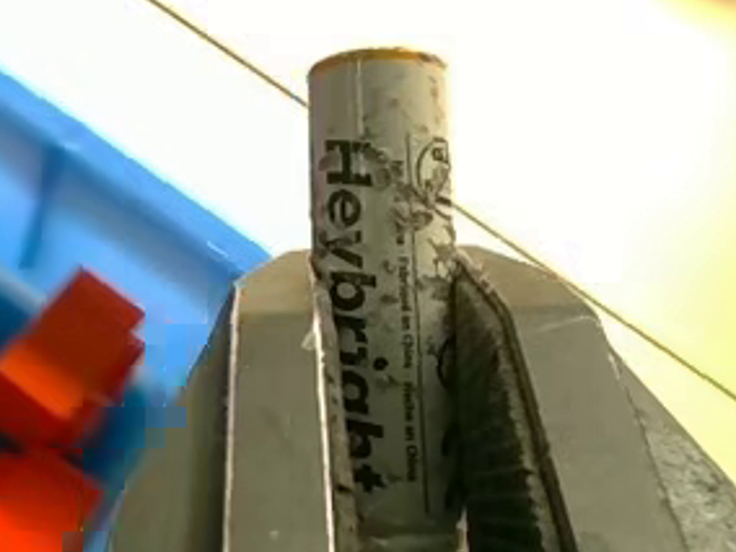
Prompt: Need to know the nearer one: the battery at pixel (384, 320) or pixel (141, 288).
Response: The battery at pixel (384, 320)

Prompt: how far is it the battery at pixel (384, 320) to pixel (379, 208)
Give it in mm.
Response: 10 millimeters

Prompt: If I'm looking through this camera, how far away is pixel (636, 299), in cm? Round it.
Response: 33 centimeters

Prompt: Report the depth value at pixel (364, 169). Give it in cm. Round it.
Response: 9 centimeters

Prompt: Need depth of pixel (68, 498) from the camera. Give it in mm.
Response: 204 millimeters

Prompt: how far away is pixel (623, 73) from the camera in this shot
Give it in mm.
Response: 373 millimeters

